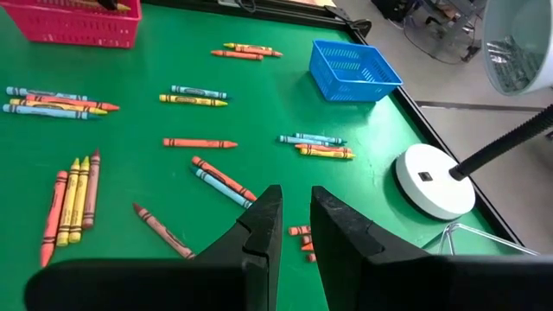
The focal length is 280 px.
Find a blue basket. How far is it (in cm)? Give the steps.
Pixel: (356, 70)
Edge pixels: (309, 70), (394, 70)
Apparent size = 394 - 309 = 85 px
Real size ≈ 16.1 cm
Depth = focal length * real size / apparent size = 280 * 16.1 / 85 = 53.0 cm
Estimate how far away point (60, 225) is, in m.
0.251
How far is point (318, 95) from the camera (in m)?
0.503
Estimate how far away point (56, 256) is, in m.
0.241
